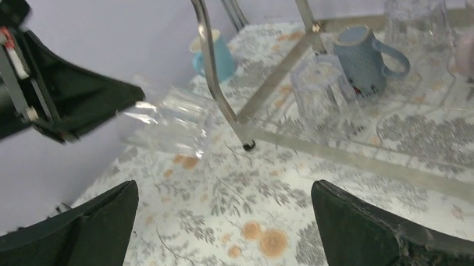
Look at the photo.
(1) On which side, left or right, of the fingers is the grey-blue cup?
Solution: right
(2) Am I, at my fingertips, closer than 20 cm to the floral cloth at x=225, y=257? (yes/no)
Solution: no
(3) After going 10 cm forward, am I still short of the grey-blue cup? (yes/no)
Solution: yes
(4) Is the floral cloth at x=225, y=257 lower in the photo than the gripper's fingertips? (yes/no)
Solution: yes
